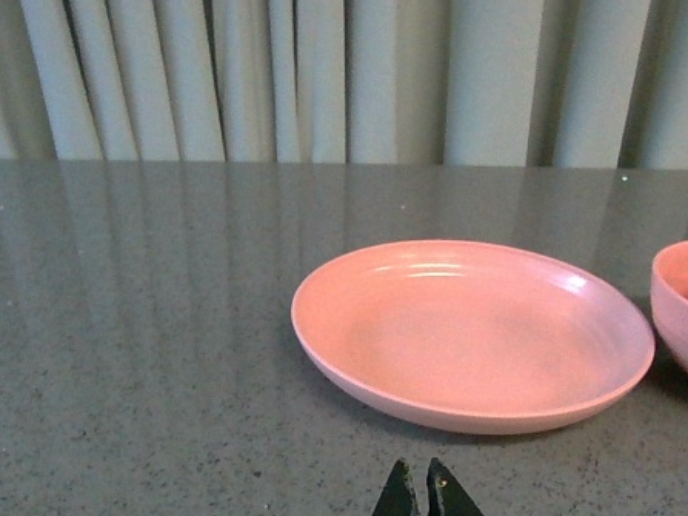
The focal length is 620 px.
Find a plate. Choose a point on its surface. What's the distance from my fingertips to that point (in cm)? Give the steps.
Where the fingertips would meet: at (404, 468), depth ≈ 10.2 cm
Plate: at (459, 336), depth ≈ 36.2 cm
Forward = object depth - fingertip depth = 36.2 - 10.2 = 26.0 cm
Right of the fingertips ≈ 5.5 cm
Down from the fingertips ≈ -2.2 cm
Total distance = sqrt(forward^2 + right^2 + down^2) = sqrt(26.0^2 + 5.5^2 + (-2.2)^2) = 26.7 cm
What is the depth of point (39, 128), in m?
0.71
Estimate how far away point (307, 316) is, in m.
0.34
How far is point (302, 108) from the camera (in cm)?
68.0
